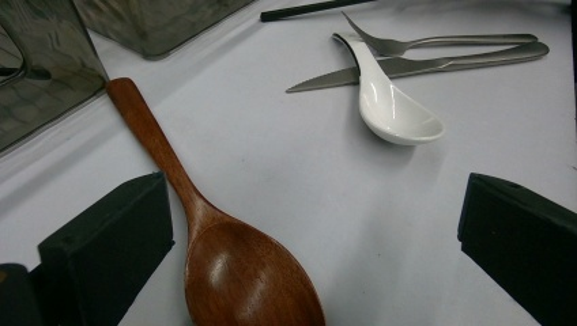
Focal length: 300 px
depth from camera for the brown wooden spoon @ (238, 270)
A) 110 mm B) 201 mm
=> A)
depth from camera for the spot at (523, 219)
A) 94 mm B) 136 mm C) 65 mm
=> C)
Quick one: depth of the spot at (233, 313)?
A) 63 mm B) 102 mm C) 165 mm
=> B)
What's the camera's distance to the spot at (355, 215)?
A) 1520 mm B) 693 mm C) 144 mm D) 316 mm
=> C)
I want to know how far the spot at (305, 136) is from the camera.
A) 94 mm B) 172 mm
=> B)
